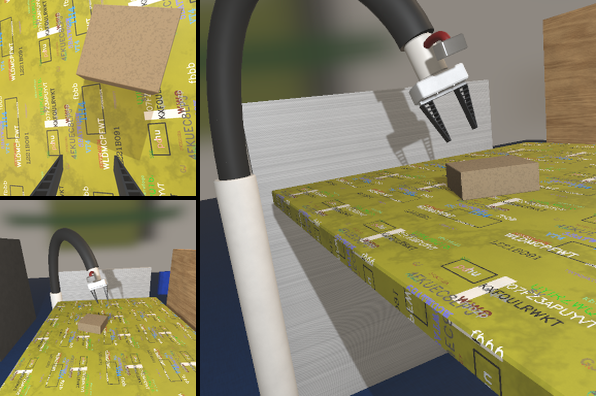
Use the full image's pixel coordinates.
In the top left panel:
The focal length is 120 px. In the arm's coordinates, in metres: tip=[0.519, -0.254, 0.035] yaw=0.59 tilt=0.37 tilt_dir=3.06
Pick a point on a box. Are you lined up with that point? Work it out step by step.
Box: at (128, 46)
Where the gripper would land: (101, 142)
Gap right in the image ~ 0.041 m
Gap up in the image ~ 0.133 m
Image right, in the arm's axes = (cos(yaw), sin(yaw)) = (cos(0.59), sin(0.59)) = (0.831, 0.556)
Image up, in the arm's axes = (-sin(yaw), cos(yaw)) = (-0.556, 0.831)
Move = gap right * image right + gap up * image up = 0.041 * (0.831, 0.556) + 0.133 * (-0.556, 0.831) = (-0.040, 0.133) m
Target = tip + move = (0.519, -0.254) + (-0.040, 0.133) = (0.479, -0.121) m
Distance to move = sqrt((-0.040)**2 + 0.133**2) = 0.139 m
Lined up (within 0.02 m)? 0.139 >= 0.02, so no
